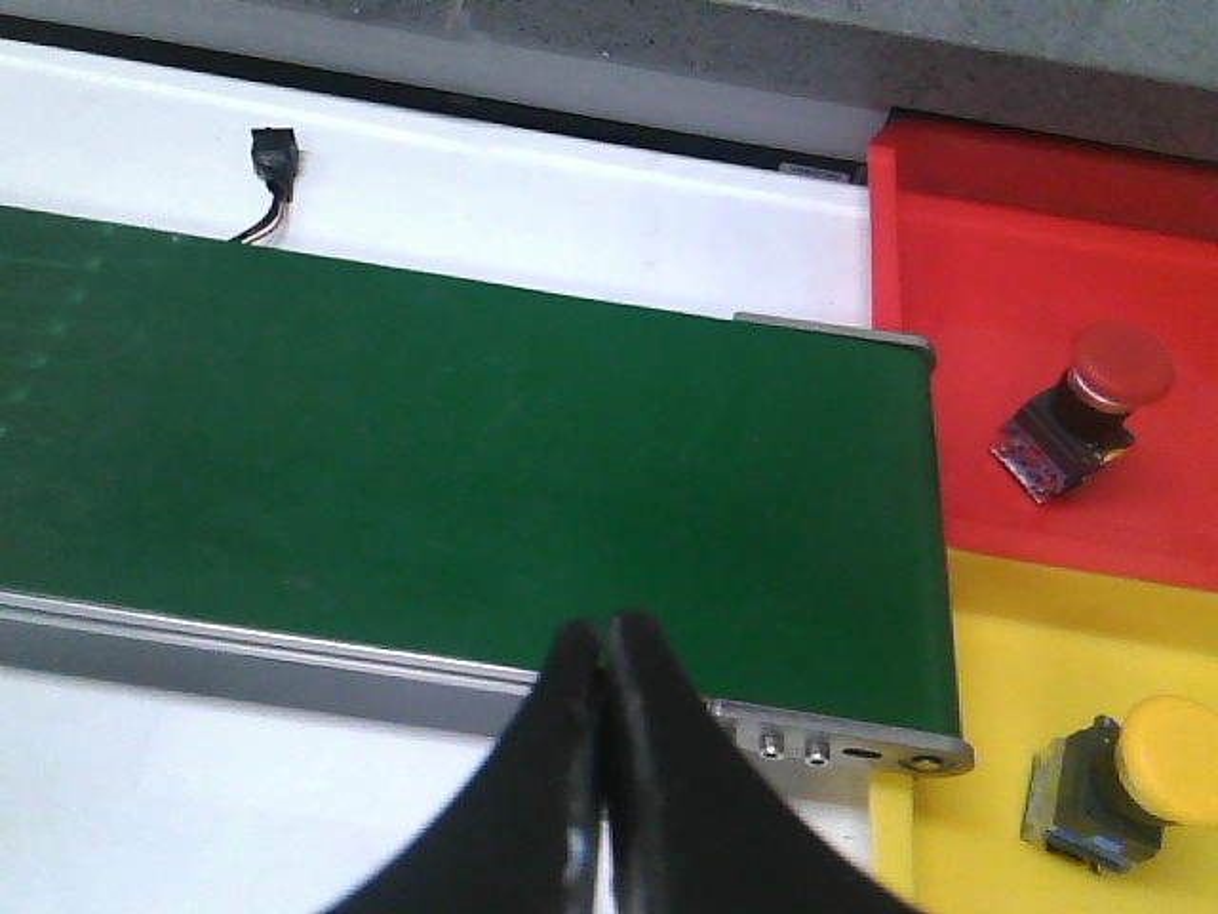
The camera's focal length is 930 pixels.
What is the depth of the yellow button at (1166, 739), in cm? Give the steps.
Physical span ≈ 3.6 cm
Edges: (1166, 695), (1166, 821)
Apparent span = 821 − 695 = 126 px
Depth = focal length × physical span / apparent span = 930 × 3.6 / 126 = 26.6 cm
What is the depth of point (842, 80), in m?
0.458
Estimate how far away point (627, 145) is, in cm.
52.5
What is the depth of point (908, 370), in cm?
35.2
